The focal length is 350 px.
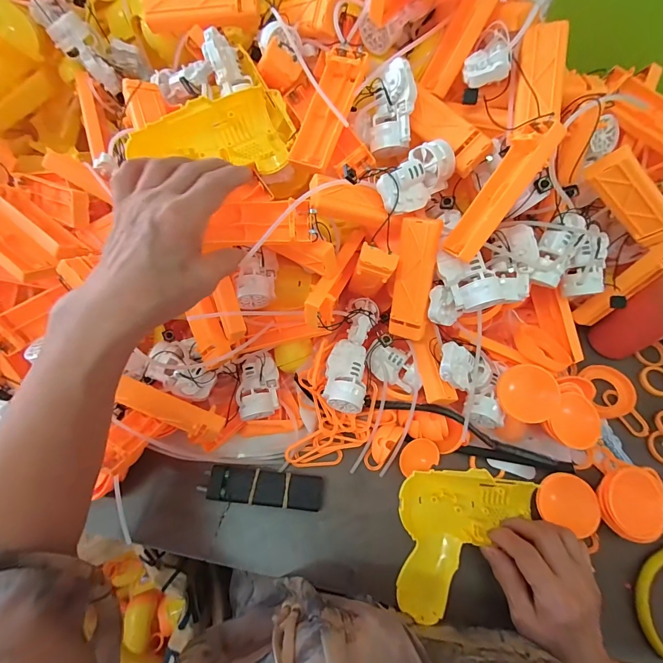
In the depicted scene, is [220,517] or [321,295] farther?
[220,517]

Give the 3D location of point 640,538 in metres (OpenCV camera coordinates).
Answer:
(0.275, 0.185, 0.315)

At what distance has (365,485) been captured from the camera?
1.186 feet

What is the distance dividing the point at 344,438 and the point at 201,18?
1.443 feet

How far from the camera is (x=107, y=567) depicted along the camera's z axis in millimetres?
610

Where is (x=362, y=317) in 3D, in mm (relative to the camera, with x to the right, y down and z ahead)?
(30, -14, 345)

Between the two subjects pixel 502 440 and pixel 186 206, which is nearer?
pixel 186 206

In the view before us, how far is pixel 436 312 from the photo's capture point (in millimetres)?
319

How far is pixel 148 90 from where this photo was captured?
0.34 meters

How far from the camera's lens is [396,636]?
22.0 cm

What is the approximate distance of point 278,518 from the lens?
34.9 centimetres

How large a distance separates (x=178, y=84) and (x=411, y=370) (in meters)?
0.37

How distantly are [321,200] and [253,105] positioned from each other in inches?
4.90

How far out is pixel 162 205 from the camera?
211 mm

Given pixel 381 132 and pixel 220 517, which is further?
pixel 220 517

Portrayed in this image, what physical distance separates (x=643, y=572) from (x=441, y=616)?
192 millimetres

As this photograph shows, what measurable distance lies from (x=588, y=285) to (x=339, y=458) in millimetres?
296

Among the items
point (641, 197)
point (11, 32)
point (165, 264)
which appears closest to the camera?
point (165, 264)

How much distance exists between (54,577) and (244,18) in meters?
0.47

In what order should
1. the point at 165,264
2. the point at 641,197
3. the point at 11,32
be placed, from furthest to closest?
the point at 11,32, the point at 641,197, the point at 165,264

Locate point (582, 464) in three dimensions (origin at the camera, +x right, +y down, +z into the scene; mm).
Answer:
(258, 137, 363)

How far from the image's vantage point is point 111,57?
15.72 inches

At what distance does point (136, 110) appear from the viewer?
1.085 ft
